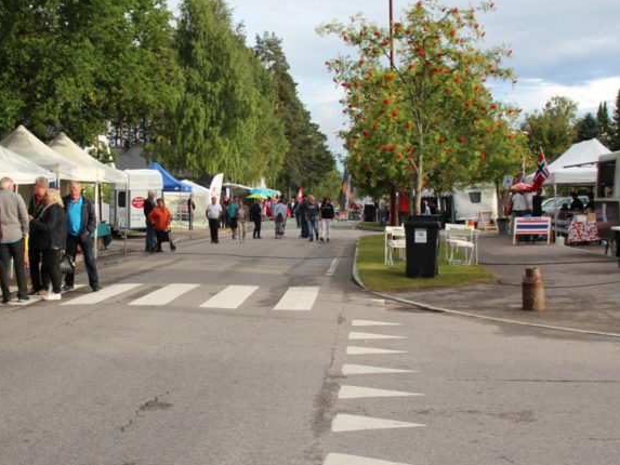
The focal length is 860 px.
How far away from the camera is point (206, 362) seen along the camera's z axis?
332 inches

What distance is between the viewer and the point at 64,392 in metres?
7.01

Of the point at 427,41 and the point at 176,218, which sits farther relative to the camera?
the point at 176,218

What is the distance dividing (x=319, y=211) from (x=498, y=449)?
28.5m

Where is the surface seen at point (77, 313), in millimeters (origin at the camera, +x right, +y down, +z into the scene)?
(-3291, 1141, 11963)

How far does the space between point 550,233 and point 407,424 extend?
23320mm

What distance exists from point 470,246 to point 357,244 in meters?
9.16

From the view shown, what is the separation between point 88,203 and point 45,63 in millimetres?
5126

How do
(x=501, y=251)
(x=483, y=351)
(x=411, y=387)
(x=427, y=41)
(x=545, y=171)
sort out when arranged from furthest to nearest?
(x=545, y=171) > (x=501, y=251) > (x=427, y=41) > (x=483, y=351) > (x=411, y=387)

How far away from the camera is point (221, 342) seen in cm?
971

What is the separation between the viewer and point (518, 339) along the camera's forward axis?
10.6 meters

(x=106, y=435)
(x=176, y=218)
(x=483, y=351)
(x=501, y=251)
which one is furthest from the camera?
(x=176, y=218)

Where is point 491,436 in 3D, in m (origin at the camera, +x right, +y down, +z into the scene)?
(1.24, 1.40, 5.96)

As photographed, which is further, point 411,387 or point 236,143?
point 236,143

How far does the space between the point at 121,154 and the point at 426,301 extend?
4534 centimetres

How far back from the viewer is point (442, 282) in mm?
16235

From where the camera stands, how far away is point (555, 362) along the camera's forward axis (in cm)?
892

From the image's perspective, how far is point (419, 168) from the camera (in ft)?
65.4

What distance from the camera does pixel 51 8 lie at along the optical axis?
17.1 meters

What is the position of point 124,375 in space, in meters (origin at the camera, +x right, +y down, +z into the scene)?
(-1.69, 1.31, 7.73)

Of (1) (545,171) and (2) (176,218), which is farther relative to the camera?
(2) (176,218)

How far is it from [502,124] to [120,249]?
13079mm

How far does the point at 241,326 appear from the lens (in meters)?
11.0
